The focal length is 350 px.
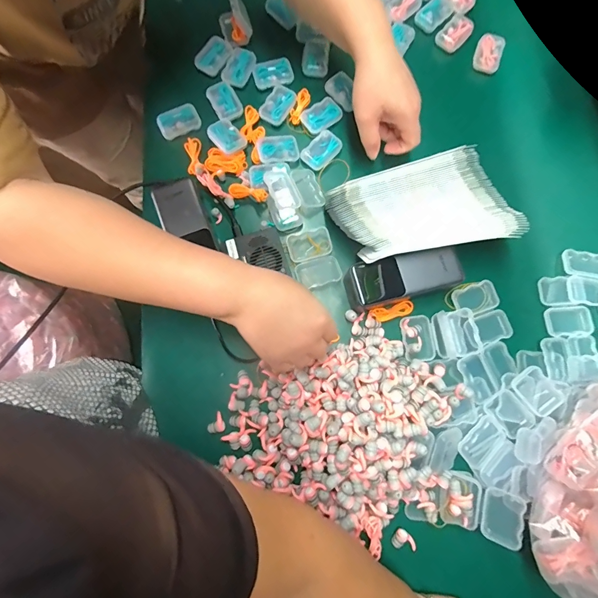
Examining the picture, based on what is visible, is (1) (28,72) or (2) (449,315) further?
(1) (28,72)

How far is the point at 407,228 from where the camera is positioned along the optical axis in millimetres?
395

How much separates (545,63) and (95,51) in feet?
2.077

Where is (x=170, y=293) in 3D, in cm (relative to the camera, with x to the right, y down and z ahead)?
(-11.2, -0.5, 30.1)

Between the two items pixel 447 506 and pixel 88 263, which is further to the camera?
pixel 447 506

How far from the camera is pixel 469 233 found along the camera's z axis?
39.4 cm

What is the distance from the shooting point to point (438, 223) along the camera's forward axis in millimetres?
396

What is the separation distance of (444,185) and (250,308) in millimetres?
268

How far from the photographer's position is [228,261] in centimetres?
31.6

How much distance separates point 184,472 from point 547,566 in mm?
394

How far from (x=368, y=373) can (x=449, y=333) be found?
12.9 centimetres

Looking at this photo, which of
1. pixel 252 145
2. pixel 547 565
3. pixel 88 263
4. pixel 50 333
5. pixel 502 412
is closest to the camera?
pixel 88 263

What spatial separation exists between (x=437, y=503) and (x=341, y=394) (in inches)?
6.48

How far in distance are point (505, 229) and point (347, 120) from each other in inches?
10.34

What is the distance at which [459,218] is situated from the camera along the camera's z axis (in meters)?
0.397

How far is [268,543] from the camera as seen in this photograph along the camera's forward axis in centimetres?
21.5

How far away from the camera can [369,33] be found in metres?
0.373

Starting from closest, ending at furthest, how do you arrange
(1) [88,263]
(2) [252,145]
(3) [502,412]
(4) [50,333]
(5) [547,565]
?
1. (1) [88,263]
2. (5) [547,565]
3. (3) [502,412]
4. (2) [252,145]
5. (4) [50,333]

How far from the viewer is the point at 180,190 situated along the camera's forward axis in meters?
0.417

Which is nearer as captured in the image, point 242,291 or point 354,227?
point 242,291

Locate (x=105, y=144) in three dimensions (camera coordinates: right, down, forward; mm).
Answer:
(-357, -285, 639)

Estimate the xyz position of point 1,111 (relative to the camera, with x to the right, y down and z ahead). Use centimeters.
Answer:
(-22.1, -14.0, 25.7)

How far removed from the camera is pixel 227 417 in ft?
1.351
